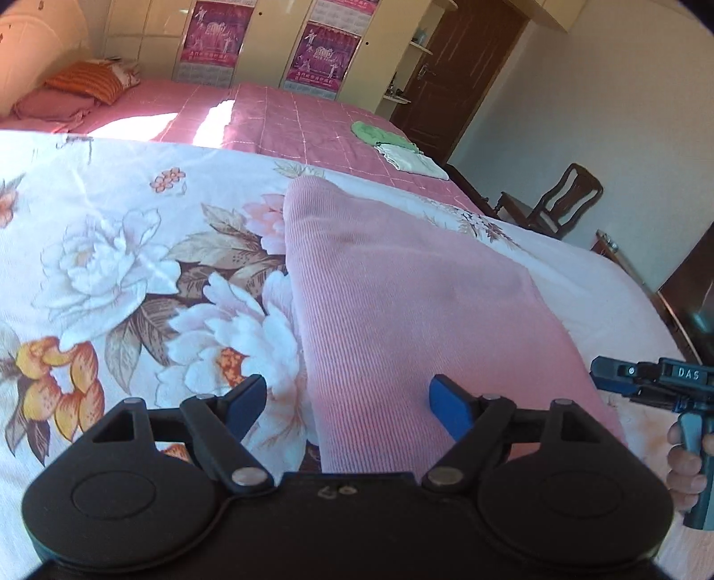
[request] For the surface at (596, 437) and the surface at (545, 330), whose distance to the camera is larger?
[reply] surface at (545, 330)
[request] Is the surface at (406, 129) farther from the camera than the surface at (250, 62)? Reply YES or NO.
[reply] YES.
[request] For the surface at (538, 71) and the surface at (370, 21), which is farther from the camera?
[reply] surface at (538, 71)
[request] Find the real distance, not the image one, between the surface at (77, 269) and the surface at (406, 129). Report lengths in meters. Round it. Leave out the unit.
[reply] 3.2
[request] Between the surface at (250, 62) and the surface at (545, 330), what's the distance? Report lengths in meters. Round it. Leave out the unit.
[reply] 2.3
